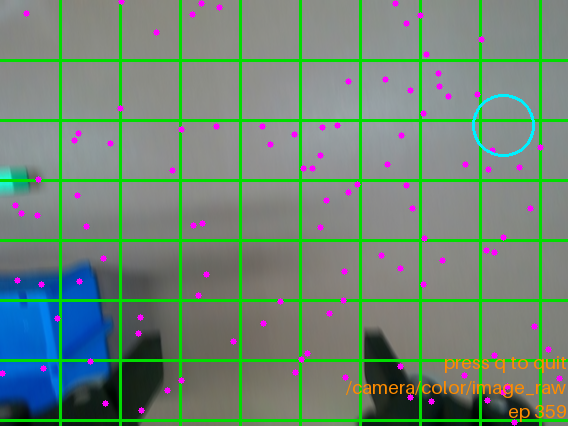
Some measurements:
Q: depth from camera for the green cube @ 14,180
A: The distance between the lens and the green cube @ 14,180 is 0.598 m.
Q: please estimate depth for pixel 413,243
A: From where the picture was taken, pixel 413,243 is about 0.606 m away.
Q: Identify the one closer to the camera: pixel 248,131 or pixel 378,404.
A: Between pixel 248,131 and pixel 378,404, the lens is nearest to pixel 378,404.
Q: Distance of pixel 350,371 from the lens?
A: The camera sees pixel 350,371 at a depth of 0.657 m.
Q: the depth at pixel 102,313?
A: The distance from the camera to pixel 102,313 comes out to 0.672 m.
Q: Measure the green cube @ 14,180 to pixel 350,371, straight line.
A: The estimated distance from pixel 350,371 to the green cube @ 14,180 is 0.703 m.
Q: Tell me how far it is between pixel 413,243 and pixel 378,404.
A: distance from pixel 413,243 to pixel 378,404 is roughly 0.514 m
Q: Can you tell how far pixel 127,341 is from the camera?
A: From the look of it, pixel 127,341 is 0.680 m from the camera.
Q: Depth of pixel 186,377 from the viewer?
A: The z-distance from the camera to pixel 186,377 is 0.685 m.
